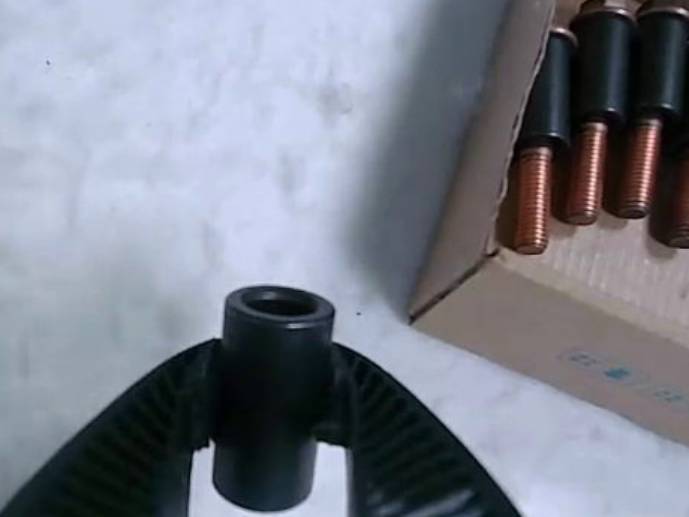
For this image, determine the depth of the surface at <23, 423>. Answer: Seen from the camera, the surface at <23, 423> lies at a depth of 15.9 cm.
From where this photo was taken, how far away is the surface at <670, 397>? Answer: In camera coordinates, the surface at <670, 397> has a depth of 16.5 cm.
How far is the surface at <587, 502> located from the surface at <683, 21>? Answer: The distance separating the surface at <587, 502> and the surface at <683, 21> is roughly 14.6 cm.
